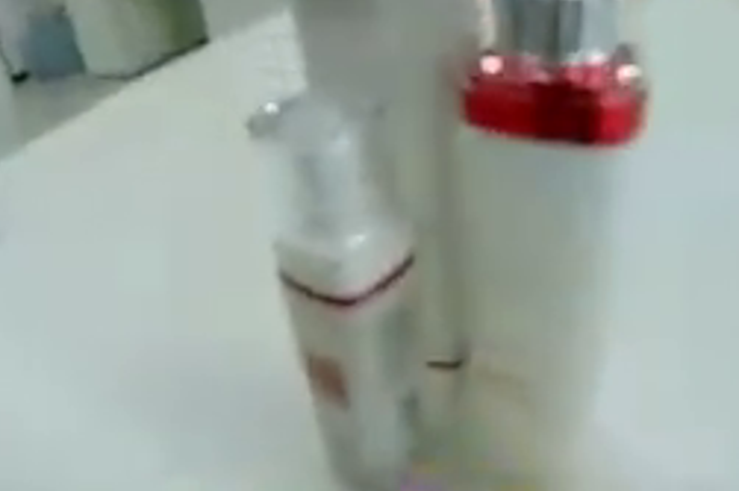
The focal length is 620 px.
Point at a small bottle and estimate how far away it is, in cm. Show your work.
Pixel: (343, 245)
Opposite edges: (290, 305), (409, 285)
Size in the image = √((409 - 290)² + (305 - 285)²) = 121 px
True size ≈ 2.9 cm
Distance from the camera = focal length × true size / size in the image = 620 × 2.9 / 121 = 14.9 cm
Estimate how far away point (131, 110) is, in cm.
57.7
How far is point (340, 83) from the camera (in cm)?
14.9
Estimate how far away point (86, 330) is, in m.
0.286
